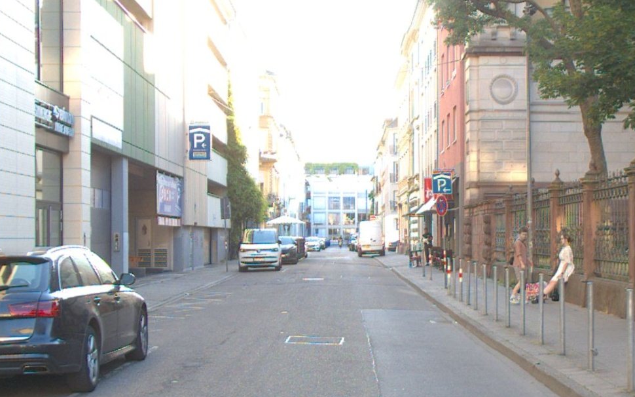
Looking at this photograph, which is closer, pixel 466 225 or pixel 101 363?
pixel 101 363

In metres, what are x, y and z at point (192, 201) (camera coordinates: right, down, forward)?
(-5.67, 0.13, 48.49)

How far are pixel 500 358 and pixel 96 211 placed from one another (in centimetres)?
2059

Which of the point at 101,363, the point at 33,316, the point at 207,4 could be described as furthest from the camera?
the point at 207,4

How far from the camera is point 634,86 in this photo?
2038 cm

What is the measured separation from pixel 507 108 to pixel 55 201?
19.0 m

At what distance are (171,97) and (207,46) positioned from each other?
36.4 ft

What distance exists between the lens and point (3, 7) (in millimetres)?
21357

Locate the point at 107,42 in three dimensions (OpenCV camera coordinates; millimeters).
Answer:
(-6197, -4354, 31671)

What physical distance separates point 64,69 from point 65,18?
125cm

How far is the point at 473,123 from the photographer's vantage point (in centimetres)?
4030

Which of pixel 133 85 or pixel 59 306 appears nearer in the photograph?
pixel 59 306

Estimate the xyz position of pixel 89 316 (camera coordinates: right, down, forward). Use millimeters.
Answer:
(-2228, 1096, 10447)

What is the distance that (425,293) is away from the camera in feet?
99.9

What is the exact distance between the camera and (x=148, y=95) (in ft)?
126

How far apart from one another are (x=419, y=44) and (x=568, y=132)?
2581 centimetres

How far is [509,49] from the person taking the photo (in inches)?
1569

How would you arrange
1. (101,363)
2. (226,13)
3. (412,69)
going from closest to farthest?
(101,363) → (226,13) → (412,69)

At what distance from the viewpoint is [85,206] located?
27816 mm

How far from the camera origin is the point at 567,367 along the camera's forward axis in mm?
12100

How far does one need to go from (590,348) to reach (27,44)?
46.7 feet

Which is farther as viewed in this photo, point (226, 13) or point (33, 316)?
point (226, 13)

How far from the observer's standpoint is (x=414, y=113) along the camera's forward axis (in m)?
69.4
